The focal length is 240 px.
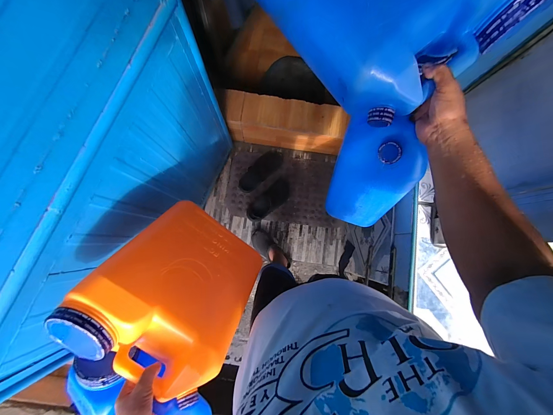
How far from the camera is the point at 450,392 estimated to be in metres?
0.175

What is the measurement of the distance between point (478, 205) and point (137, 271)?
607 mm

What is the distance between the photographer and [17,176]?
0.372 metres

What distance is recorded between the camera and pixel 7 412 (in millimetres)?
1026

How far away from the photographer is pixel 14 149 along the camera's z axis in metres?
0.357

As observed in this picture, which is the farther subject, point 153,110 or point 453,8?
point 153,110

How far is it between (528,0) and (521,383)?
0.449 metres

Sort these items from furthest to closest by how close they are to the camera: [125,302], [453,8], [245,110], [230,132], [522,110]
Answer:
1. [230,132]
2. [245,110]
3. [522,110]
4. [125,302]
5. [453,8]

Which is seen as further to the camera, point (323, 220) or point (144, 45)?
point (323, 220)

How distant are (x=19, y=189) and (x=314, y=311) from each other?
48.8 centimetres

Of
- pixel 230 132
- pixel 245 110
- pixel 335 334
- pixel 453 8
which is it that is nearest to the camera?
pixel 335 334

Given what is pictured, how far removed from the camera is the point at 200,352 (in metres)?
0.496

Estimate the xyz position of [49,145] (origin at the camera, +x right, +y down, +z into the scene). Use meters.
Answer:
(-0.369, -0.100, 0.397)

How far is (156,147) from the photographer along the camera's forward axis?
68.5 centimetres

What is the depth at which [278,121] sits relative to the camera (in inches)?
46.35

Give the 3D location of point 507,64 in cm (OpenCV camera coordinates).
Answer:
(55.4, -34.3, 58.8)

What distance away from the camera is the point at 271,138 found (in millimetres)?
1265

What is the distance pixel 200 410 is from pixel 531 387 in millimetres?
596

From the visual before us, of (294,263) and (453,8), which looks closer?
(453,8)

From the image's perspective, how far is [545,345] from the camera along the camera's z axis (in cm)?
20.6

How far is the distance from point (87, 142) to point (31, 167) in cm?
9.8

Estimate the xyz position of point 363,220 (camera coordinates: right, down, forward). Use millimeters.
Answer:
(256, 37, 717)

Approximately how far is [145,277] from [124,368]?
0.168 meters
